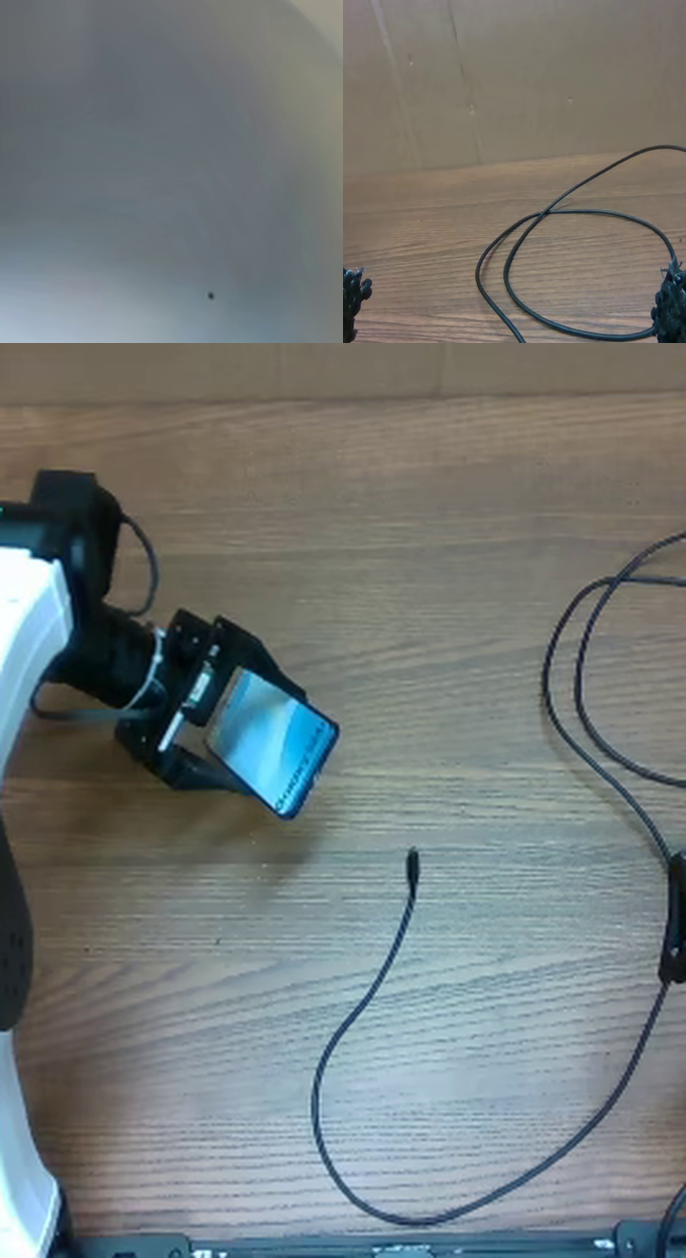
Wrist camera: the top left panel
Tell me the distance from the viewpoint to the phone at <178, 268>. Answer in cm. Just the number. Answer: 7.7
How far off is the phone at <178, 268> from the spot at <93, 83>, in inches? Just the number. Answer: 0.8
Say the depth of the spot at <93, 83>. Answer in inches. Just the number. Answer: 2.8
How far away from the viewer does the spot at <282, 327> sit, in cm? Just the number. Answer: 7.8
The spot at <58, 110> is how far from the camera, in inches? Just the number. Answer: 2.9
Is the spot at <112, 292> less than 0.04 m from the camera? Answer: no
